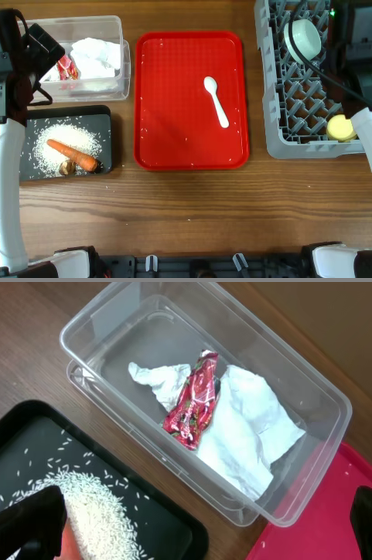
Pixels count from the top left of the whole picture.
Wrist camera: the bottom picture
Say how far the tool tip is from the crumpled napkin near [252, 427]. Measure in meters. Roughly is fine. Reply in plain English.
The crumpled napkin near [252, 427] lies roughly 0.32 meters from the fingertips.

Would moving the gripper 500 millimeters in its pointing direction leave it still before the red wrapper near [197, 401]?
No.

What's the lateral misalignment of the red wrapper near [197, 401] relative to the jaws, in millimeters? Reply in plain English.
For the fingers to line up with the red wrapper near [197, 401], the hand should shift 16 millimeters to the left.

